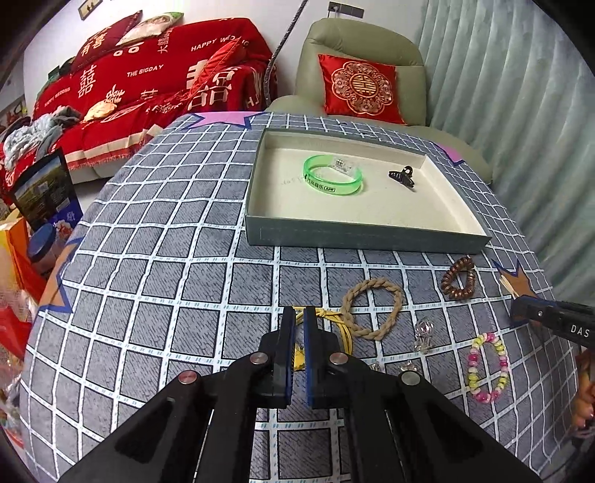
Please estimate how far pixel <374, 211> lies from pixel <464, 226>. Give it in inches. Tell me briefly.
Going straight from pixel <374, 211> to pixel <464, 226> covers 5.8 in.

Which has the larger depth value, pixel <124, 226> or pixel <189, 317>? Tell me briefly.
Checking pixel <124, 226> against pixel <189, 317>, the farther from the camera turns out to be pixel <124, 226>.

Tell me the distance from the viewpoint to pixel <414, 297>. Give it in inches. Tell me briefly.
Relative to the camera, pixel <414, 297> sits at a depth of 7.4 in.

